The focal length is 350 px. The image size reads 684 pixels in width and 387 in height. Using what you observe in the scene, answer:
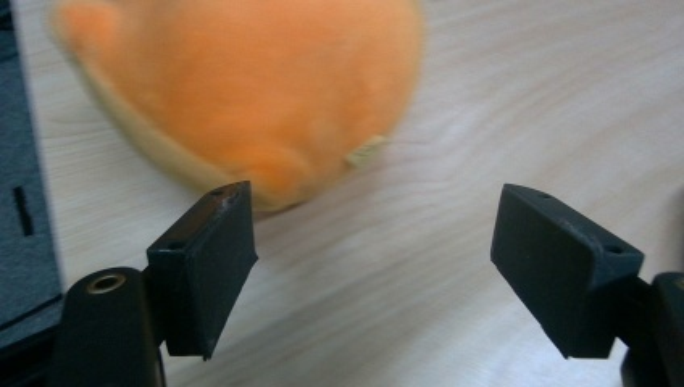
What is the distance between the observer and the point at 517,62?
0.236 metres

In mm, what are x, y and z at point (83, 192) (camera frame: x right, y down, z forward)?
(-138, -1, 186)

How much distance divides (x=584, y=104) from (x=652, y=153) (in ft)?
0.156

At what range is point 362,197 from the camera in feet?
0.619

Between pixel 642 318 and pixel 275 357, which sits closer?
pixel 642 318

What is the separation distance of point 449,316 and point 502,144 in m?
0.107

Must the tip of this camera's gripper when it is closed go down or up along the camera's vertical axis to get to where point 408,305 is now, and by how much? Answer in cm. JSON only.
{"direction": "down", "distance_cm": 4.5}

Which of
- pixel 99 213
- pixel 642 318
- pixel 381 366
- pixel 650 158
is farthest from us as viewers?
pixel 650 158

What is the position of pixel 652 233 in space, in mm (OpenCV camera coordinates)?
(166, 21, 185)

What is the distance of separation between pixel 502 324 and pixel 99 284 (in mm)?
161

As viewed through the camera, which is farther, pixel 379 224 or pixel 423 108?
pixel 423 108

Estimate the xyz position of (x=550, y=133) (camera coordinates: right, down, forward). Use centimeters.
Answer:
(12.7, -3.7, 21.1)

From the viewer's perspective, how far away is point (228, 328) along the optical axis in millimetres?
159

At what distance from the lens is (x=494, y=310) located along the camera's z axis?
16.6 cm

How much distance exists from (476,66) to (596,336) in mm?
202

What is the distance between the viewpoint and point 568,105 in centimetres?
22.1

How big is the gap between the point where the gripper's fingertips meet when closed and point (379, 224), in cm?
7.0

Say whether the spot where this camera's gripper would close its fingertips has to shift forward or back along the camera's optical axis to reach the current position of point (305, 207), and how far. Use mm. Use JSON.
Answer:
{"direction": "forward", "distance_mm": 72}

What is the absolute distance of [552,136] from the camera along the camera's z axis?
0.210 m

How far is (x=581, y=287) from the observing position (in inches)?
2.75

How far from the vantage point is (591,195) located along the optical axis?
194 millimetres

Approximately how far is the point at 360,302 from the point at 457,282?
0.048m

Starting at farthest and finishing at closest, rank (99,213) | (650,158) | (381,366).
1. (650,158)
2. (99,213)
3. (381,366)

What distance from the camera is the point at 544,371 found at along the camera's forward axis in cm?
15.5

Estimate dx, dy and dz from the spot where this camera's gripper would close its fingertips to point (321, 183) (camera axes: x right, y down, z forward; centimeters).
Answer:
(-2.0, -1.3, 7.5)

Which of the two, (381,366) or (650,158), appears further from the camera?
(650,158)

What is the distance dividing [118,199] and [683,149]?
1.069 feet
